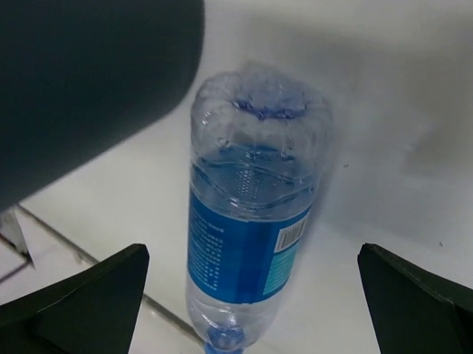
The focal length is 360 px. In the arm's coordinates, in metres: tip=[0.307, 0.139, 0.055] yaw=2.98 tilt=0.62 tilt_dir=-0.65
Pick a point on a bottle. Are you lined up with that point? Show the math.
Bottle: at (262, 131)
Where the gripper would land if it went straight down: (278, 224)
Error right in the picture ≈ -0.014 m
Error up in the picture ≈ 0.038 m
Picture right, in the arm's axes = (cos(yaw), sin(yaw)) = (cos(2.98), sin(2.98)) = (-0.987, 0.161)
Picture up, in the arm's axes = (-sin(yaw), cos(yaw)) = (-0.161, -0.987)
Move = error right × picture right + error up × picture up = -0.014 × (-0.987, 0.161) + 0.038 × (-0.161, -0.987) = (0.008, -0.040) m
Goal = tip + move = (0.307, 0.139) + (0.008, -0.040) = (0.315, 0.099) m
Length of the move = √(0.008² + (-0.040)²) = 0.041 m
Lined up (within 0.02 m)? 0.041 ≥ 0.02, so no
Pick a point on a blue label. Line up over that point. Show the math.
Blue label: at (239, 259)
Where the gripper would land if it went straight down: (278, 224)
Error right in the picture ≈ -0.013 m
Error up in the picture ≈ -0.018 m
Picture right, in the arm's axes = (cos(yaw), sin(yaw)) = (cos(2.98), sin(2.98)) = (-0.987, 0.161)
Picture up, in the arm's axes = (-sin(yaw), cos(yaw)) = (-0.161, -0.987)
Move = error right × picture right + error up × picture up = -0.013 × (-0.987, 0.161) + (-0.018) × (-0.161, -0.987) = (0.016, 0.016) m
Goal = tip + move = (0.307, 0.139) + (0.016, 0.016) = (0.323, 0.155) m
Length of the move = √(0.016² + 0.016²) = 0.023 m
Lined up before the move (within 0.02 m)? 0.023 ≥ 0.02, so no
